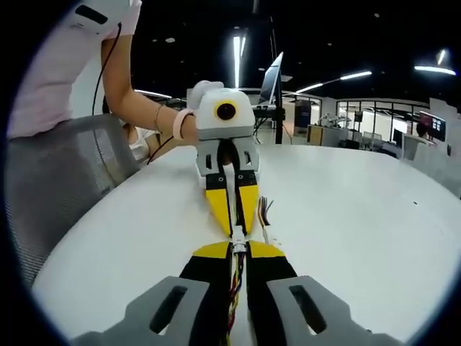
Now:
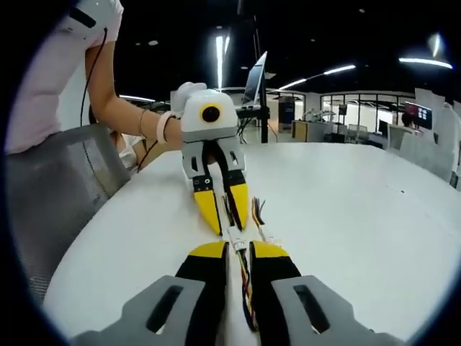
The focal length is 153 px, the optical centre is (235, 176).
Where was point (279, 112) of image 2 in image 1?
[295, 116]
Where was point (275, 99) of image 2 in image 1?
[291, 102]
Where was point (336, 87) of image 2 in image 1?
[352, 93]
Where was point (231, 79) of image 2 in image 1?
[248, 80]
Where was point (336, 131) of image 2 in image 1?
[350, 138]
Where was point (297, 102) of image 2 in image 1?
[313, 107]
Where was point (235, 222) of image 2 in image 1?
[240, 221]
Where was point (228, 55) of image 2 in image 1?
[245, 56]
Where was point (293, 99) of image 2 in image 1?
[309, 103]
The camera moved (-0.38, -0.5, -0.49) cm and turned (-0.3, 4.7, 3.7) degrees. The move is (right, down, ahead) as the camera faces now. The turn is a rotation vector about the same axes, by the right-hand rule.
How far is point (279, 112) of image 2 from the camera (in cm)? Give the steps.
In image 1: (295, 116)
Lens distortion: too large to triangulate
Estimated depth ≈ 515.6 cm
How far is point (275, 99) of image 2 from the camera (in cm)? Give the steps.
In image 1: (291, 102)
Lens distortion: too large to triangulate
Estimated depth ≈ 506.4 cm
